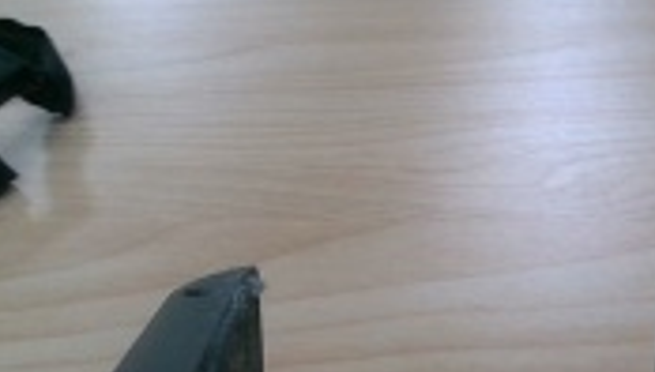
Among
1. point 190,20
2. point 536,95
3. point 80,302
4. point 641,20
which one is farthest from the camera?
point 190,20

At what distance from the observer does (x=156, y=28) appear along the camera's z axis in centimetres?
31.5

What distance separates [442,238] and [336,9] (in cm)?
13.8

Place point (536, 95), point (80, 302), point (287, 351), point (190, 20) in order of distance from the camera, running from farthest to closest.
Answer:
point (190, 20) > point (536, 95) > point (80, 302) > point (287, 351)

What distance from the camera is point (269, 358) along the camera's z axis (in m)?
0.17

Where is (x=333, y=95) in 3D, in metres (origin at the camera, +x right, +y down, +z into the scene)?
(0.002, -0.027, 0.261)

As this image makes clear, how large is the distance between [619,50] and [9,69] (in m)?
0.18

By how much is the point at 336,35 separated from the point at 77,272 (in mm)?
132

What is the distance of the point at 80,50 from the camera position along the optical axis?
0.31 meters

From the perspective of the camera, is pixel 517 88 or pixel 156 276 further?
pixel 517 88

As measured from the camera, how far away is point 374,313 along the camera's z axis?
0.596 feet

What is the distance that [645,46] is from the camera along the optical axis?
0.26m

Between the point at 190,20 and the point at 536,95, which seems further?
the point at 190,20

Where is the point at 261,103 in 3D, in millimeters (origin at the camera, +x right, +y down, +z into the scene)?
(-20, -25, 262)

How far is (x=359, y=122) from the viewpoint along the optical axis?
24.8 cm

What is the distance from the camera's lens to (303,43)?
292mm

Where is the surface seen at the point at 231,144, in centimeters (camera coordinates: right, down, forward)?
(-2.7, -1.1, 24.5)

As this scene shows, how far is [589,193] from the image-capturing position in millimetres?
207

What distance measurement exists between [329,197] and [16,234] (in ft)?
0.27

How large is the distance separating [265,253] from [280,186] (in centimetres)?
2.7

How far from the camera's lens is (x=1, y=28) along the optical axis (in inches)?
10.48

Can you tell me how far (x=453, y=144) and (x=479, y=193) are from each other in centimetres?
2.4

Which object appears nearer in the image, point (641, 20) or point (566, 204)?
point (566, 204)
